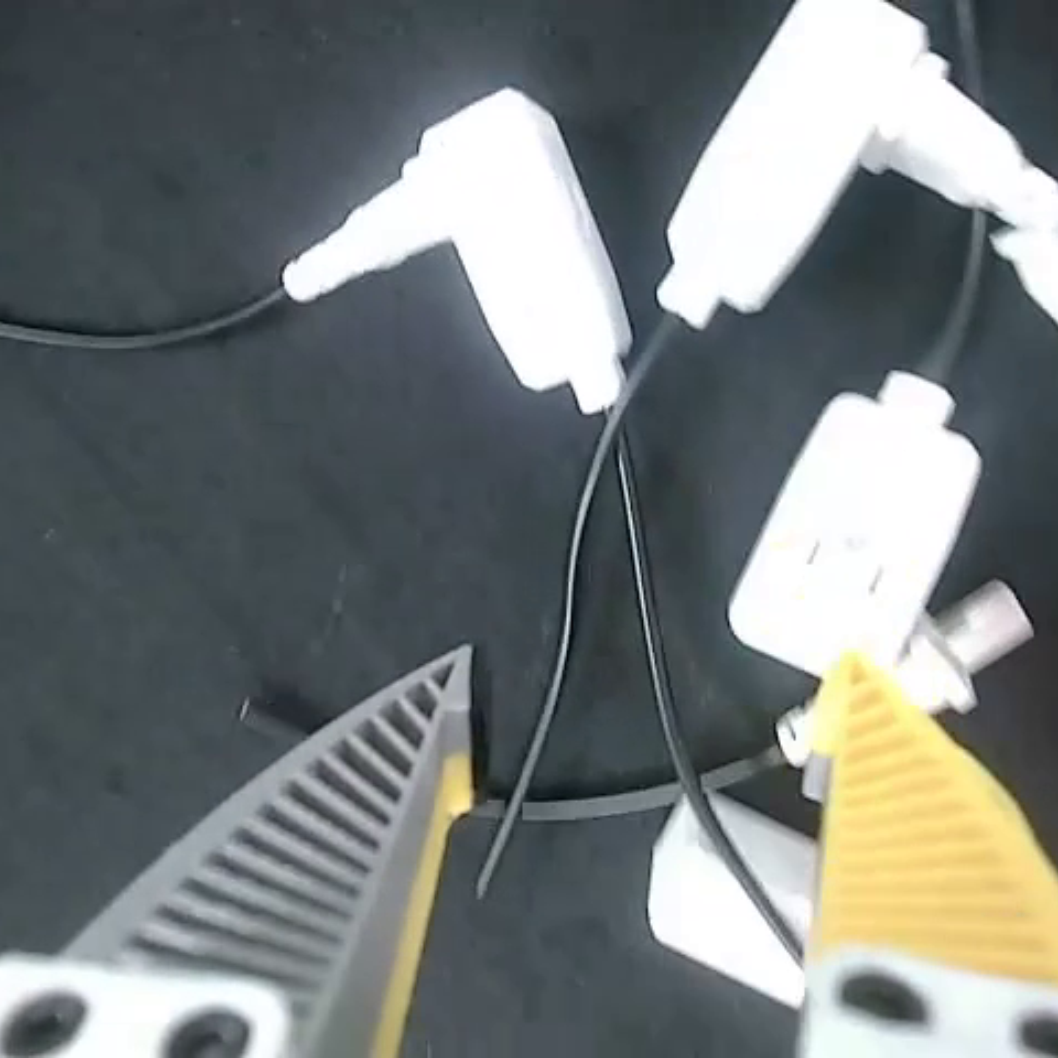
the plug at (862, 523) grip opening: 3.1 centimetres
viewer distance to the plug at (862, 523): 17.6 centimetres
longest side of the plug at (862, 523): 5.6 centimetres
